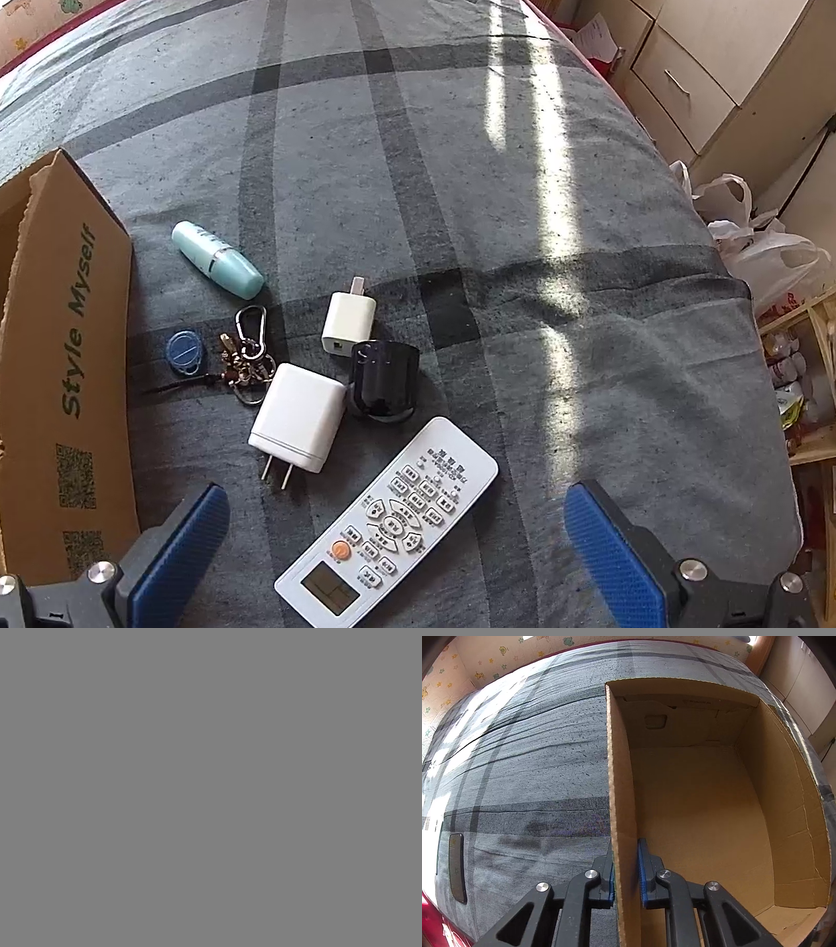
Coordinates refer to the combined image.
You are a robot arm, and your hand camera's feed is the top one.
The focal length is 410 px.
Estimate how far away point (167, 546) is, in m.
0.08
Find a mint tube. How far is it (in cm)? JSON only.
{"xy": [217, 259], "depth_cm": 24.2}
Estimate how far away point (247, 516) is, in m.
0.21
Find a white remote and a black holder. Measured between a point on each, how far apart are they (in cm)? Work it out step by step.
White remote: pixel (388, 525), depth ≈ 19.8 cm
Black holder: pixel (382, 379), depth ≈ 20.9 cm
Difference across the image ≈ 7.5 cm
Depth difference = 20.9 - 19.8 = 1.1 cm
Total distance = √(difference across the image² + depth difference²) = √(7.5² + 1.1²) = 7.6 cm
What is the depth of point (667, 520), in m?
0.20
